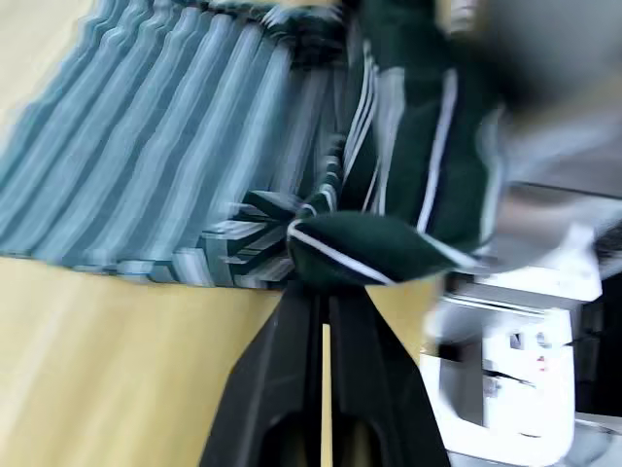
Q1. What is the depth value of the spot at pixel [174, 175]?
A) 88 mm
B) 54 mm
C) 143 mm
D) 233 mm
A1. D

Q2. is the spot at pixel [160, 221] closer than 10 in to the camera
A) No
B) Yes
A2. B

